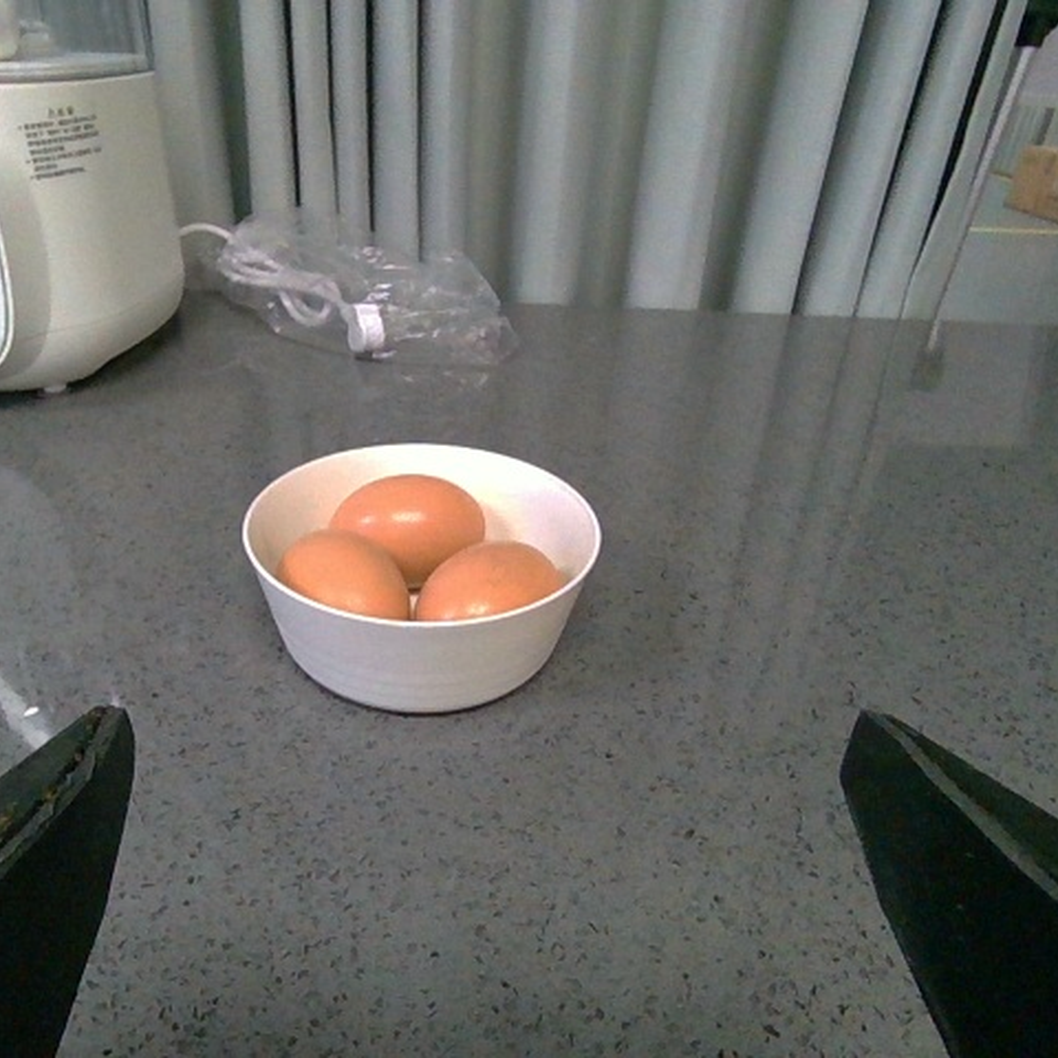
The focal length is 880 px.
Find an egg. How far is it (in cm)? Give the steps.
Position in the image: (492, 578)
Edges: (419, 596), (552, 562)
Size in pixels = sqrt((552 - 419)^2 + (596 - 562)^2) = 137 px
Actual size ≈ 4.5 cm
Distance from the camera = focal length * actual size / size in pixels = 880 * 4.5 / 137 = 28.9 cm
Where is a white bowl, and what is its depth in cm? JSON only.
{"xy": [404, 666], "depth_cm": 26.0}
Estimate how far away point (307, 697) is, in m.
0.291
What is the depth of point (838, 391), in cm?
54.2
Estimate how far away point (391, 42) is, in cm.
61.4
